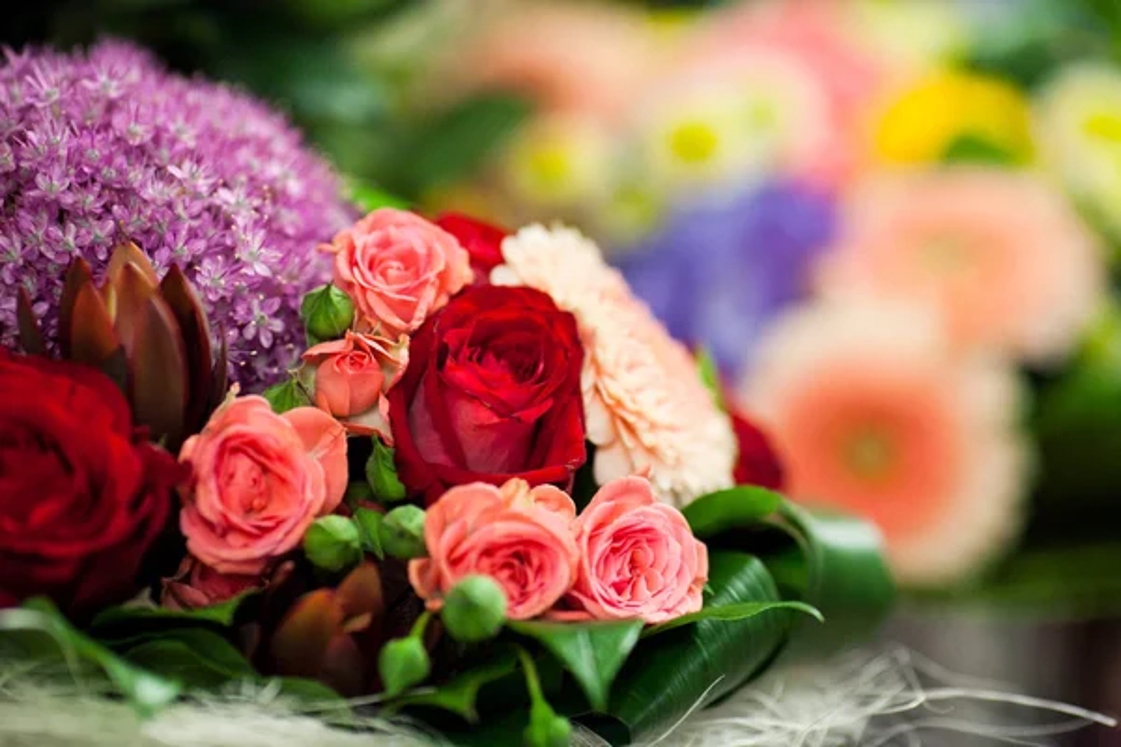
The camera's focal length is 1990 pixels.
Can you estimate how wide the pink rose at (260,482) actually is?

Side to side, the width of the pink rose at (260,482) is about 1.8 inches.

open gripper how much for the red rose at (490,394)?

A grasp on the red rose at (490,394) requires a jaw opening of about 2.3 inches.

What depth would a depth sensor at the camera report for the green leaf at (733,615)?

The z-distance from the camera to the green leaf at (733,615) is 18.9 inches.

